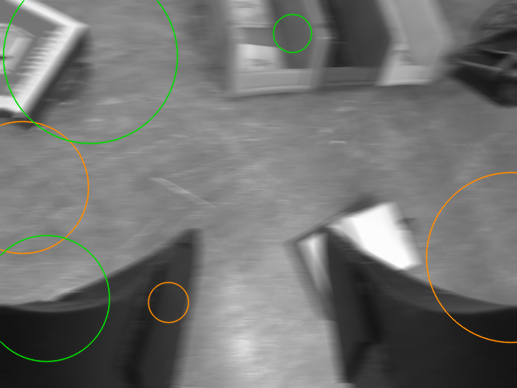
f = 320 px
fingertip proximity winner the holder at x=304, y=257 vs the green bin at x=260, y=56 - the holder
